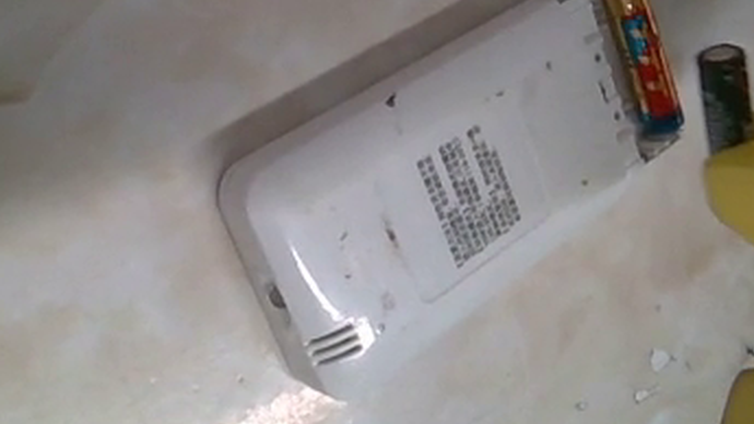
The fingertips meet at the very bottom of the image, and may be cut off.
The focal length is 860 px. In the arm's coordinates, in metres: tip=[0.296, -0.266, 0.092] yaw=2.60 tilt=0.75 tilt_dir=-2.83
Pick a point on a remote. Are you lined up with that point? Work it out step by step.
Remote: at (453, 184)
Spot straight below the gripper: (76, 306)
Error right in the picture ≈ 0.074 m
Error up in the picture ≈ 0.022 m
Picture right, in the arm's axes = (cos(yaw), sin(yaw)) = (cos(2.60), sin(2.60)) = (-0.857, 0.516)
Picture up, in the arm's axes = (-sin(yaw), cos(yaw)) = (-0.516, -0.857)
Move = error right · picture right + error up · picture up = 0.074 · (-0.857, 0.516) + 0.022 · (-0.516, -0.857) = (-0.075, 0.019) m
Goal = tip + move = (0.296, -0.266) + (-0.075, 0.019) = (0.221, -0.247) m
Length of the move = √((-0.075)² + 0.019²) = 0.077 m
Lined up (within 0.02 m)? 0.077 ≥ 0.02, so no
